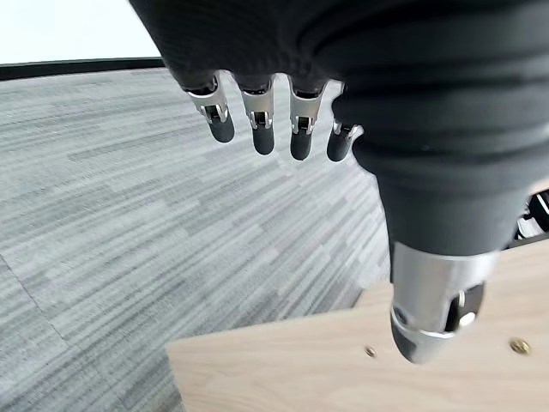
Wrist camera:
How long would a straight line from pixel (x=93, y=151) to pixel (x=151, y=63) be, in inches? 16.9in
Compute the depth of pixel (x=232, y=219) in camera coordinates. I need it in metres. 0.918m
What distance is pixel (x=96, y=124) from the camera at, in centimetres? 76.6cm
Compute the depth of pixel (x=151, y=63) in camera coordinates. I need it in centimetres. 95.2cm
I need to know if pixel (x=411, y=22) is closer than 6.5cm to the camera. yes
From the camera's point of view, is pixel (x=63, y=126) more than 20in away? yes
